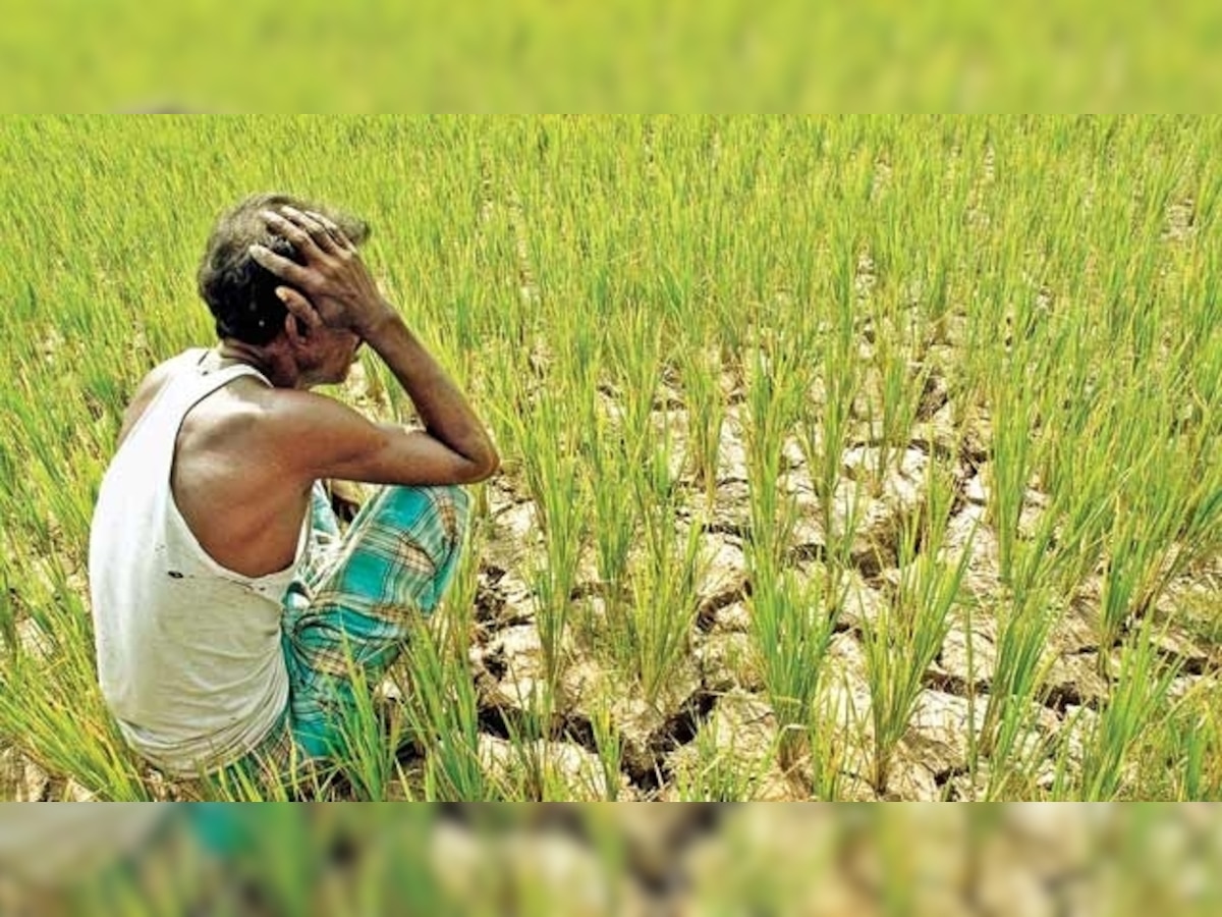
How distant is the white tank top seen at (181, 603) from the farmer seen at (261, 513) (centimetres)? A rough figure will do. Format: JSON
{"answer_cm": 18}

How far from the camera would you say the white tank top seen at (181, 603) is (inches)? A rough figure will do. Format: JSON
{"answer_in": 93}

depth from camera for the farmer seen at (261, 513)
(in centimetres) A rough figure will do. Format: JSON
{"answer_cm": 235}

